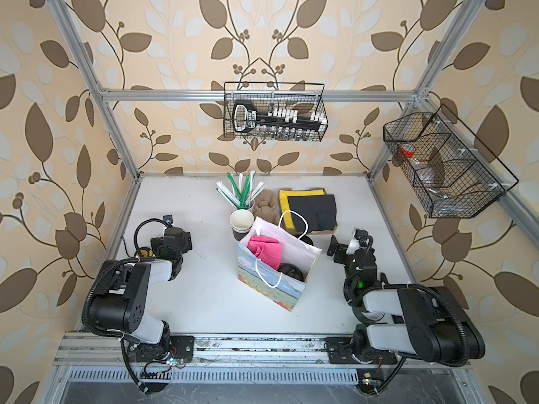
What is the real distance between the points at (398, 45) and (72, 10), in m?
1.035
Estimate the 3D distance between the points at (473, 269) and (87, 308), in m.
0.987
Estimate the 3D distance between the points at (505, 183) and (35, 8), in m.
1.311
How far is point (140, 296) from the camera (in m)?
0.477
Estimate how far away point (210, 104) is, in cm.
97.0
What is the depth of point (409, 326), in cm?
47.7
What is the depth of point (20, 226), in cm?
62.8
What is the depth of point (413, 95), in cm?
92.3
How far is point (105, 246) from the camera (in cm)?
102.7
